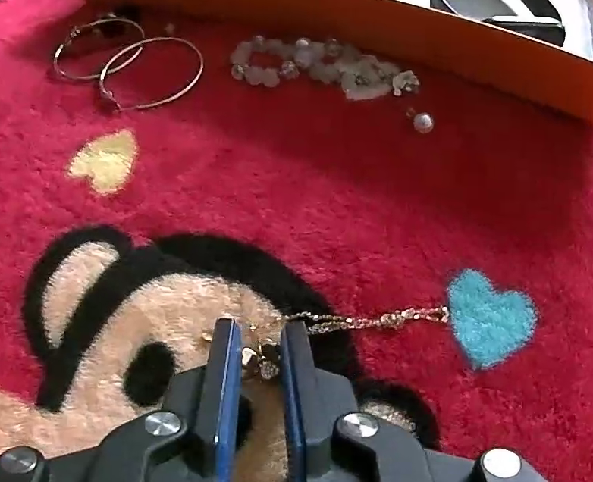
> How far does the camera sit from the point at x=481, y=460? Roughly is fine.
7 cm
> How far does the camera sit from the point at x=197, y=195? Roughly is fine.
16 cm
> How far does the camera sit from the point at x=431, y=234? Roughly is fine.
15 cm
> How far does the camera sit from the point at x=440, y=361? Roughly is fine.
13 cm
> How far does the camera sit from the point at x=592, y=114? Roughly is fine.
16 cm
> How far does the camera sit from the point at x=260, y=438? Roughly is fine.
12 cm
